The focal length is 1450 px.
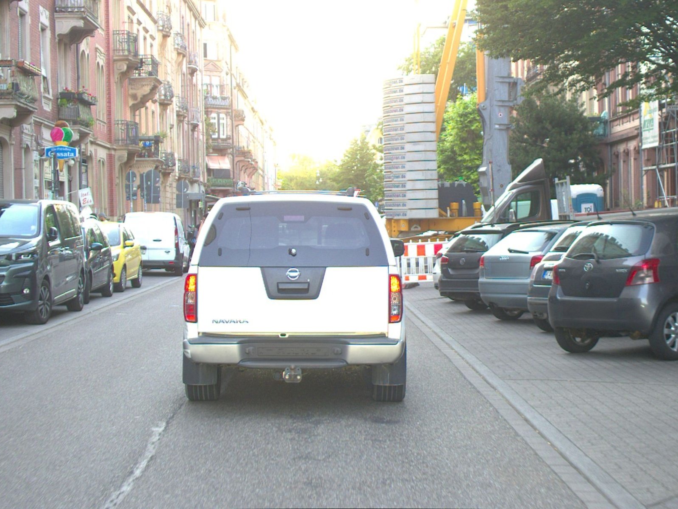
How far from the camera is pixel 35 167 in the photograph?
3988 cm

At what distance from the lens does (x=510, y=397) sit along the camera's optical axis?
12795 mm

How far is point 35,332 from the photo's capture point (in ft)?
63.8

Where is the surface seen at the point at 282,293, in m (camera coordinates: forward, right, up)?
(11.08, -0.44, -0.29)

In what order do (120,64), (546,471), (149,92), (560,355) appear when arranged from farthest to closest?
(149,92) > (120,64) > (560,355) > (546,471)

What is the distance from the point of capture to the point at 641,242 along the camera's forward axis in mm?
15222

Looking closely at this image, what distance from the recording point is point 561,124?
56382 mm

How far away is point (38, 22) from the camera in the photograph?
41.2 meters

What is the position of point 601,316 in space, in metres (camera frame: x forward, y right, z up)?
(15.33, 2.77, -0.65)

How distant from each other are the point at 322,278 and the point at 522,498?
3.35 meters

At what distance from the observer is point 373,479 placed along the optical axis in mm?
8692

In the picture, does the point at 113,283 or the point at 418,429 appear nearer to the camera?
the point at 418,429

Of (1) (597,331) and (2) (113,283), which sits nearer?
(1) (597,331)

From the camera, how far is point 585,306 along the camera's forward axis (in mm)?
15517

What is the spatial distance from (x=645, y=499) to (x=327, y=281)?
3683 millimetres

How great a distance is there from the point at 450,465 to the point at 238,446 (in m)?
1.63

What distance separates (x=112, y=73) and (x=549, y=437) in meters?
46.0

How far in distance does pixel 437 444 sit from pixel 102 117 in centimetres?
3840

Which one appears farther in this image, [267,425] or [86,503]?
[267,425]

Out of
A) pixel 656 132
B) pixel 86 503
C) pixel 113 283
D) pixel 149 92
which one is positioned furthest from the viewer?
pixel 149 92

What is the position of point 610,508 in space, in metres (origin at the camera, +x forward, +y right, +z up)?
(7.96, 1.49, -1.38)

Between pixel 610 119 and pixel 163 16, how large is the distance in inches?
986

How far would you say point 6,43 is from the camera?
122 feet
